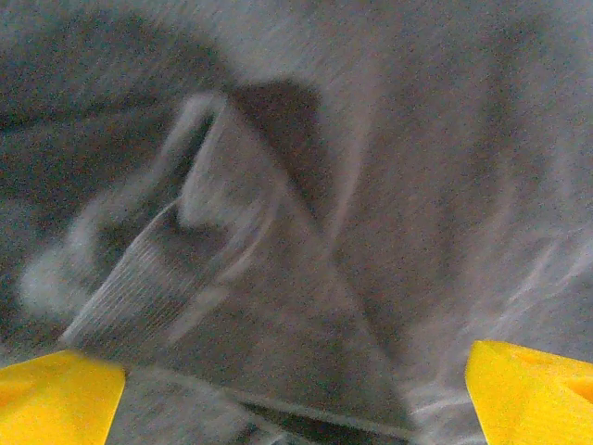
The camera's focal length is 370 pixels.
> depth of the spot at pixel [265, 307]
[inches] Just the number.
4.3
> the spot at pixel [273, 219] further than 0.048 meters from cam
Yes.
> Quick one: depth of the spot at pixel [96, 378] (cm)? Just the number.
8.2
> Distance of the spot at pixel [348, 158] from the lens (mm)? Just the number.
103
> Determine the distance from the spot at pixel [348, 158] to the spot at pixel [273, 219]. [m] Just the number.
0.027
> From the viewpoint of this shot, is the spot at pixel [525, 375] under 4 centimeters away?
No.
